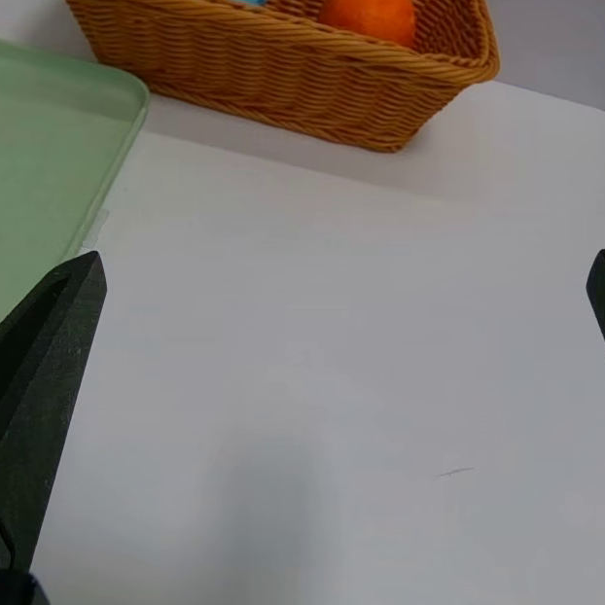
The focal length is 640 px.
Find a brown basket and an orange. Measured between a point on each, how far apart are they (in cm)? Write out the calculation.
Brown basket: at (248, 59), depth ≈ 40.1 cm
Orange: at (369, 9), depth ≈ 43.3 cm
Difference across the image ≈ 9.3 cm
Depth difference = 43.3 - 40.1 = 3.2 cm
Distance = sqrt(difference across the image^2 + depth difference^2) = sqrt(9.3^2 + 3.2^2) = 9.8 cm
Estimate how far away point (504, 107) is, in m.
0.56
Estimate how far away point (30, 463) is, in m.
0.09
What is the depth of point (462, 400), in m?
0.32
